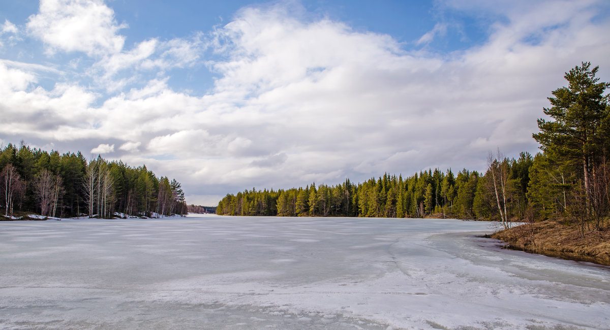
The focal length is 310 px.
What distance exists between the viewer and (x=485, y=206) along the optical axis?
60.2m

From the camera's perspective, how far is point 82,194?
2591 inches

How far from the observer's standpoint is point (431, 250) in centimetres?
1447

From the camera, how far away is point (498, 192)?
131 feet

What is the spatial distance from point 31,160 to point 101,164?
1065cm

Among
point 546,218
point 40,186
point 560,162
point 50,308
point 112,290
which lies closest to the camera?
point 50,308

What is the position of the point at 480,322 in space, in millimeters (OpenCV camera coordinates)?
(2779, 2498, 4859)

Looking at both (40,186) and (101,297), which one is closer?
(101,297)

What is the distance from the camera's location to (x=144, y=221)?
179 ft

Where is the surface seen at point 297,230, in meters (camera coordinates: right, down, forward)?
(-0.69, 6.10, 28.69)

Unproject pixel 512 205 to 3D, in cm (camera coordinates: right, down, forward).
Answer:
(3402, 672, 5044)

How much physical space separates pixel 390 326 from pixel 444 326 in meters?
0.84

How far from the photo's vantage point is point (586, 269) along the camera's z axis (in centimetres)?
1008

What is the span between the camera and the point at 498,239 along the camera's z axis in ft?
70.5

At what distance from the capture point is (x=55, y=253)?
454 inches

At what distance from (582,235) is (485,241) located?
4.71 metres

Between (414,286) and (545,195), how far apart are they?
41.3 m

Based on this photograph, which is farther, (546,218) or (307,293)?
(546,218)

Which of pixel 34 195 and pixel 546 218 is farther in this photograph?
pixel 34 195

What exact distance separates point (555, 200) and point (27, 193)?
8195 cm

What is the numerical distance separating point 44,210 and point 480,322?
2506 inches

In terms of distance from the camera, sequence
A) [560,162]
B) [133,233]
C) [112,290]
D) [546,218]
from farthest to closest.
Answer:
[546,218]
[560,162]
[133,233]
[112,290]

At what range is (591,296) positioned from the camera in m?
6.68
